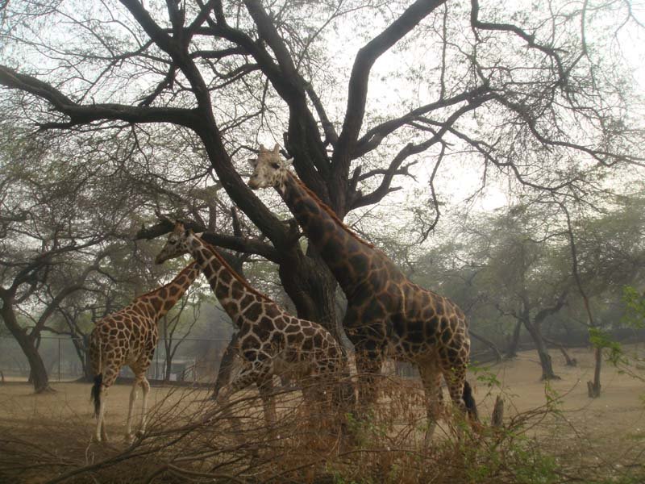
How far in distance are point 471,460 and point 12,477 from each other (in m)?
3.73

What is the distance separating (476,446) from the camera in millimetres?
4344

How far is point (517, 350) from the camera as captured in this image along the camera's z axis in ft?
99.9

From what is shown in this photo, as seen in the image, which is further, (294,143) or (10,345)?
(10,345)

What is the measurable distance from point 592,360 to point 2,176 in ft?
77.5

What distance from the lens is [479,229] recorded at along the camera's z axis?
25.2 metres

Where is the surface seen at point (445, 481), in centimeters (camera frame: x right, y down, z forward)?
(92, 179, 429)

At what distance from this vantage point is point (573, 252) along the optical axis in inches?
326

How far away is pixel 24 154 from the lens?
9.24 meters

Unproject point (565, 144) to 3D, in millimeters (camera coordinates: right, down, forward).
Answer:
(3970, -1587, 9383)

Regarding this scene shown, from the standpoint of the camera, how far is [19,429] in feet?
20.2

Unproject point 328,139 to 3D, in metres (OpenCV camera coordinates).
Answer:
(0.11, -1.85, 10.41)

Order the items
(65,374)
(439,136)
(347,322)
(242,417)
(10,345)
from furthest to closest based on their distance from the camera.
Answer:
(10,345)
(65,374)
(439,136)
(347,322)
(242,417)

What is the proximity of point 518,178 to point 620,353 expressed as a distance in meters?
6.46

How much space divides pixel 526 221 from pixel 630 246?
430 cm

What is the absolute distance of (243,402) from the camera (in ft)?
15.0

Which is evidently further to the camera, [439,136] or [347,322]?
[439,136]

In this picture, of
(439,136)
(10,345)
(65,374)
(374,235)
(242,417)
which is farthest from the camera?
(10,345)

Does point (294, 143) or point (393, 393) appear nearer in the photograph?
point (393, 393)

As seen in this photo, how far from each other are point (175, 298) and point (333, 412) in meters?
5.12

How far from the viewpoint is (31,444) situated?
15.8ft

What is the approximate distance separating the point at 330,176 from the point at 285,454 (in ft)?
19.2

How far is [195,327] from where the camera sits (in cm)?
4350
